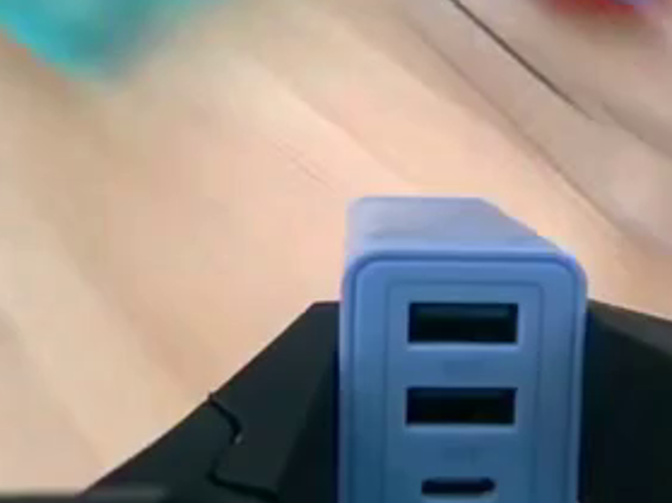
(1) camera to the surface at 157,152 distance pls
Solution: 17.1 inches
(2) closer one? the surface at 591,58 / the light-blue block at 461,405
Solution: The light-blue block at 461,405
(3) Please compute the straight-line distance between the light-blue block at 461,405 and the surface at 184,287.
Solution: 12.6 inches
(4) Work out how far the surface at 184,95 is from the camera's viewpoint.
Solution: 17.6 inches
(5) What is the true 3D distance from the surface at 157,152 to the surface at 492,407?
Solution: 14.7 inches
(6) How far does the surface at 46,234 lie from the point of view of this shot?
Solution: 17.1 inches
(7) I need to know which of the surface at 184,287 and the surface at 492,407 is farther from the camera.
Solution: The surface at 184,287
